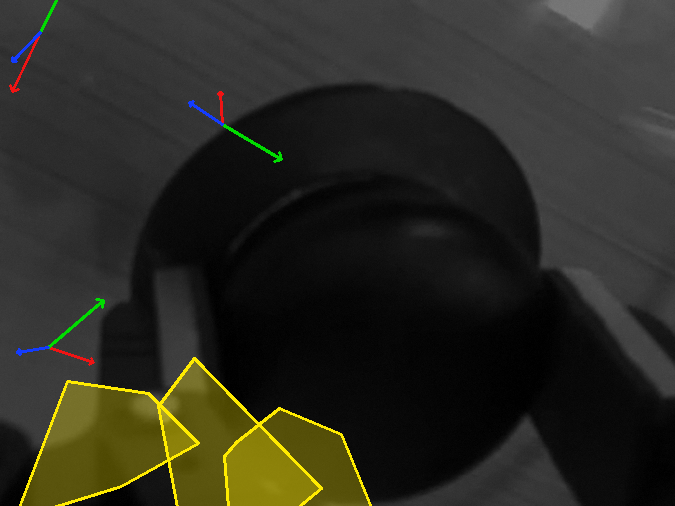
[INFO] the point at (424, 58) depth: 22.3 cm.
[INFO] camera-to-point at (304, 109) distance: 17.2 cm.
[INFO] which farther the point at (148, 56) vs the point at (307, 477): The point at (148, 56).
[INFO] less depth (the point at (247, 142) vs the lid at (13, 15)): The point at (247, 142).
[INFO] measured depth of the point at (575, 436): 16.0 cm.
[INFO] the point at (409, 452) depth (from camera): 16.4 cm.
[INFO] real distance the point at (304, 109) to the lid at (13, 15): 6.0 cm.
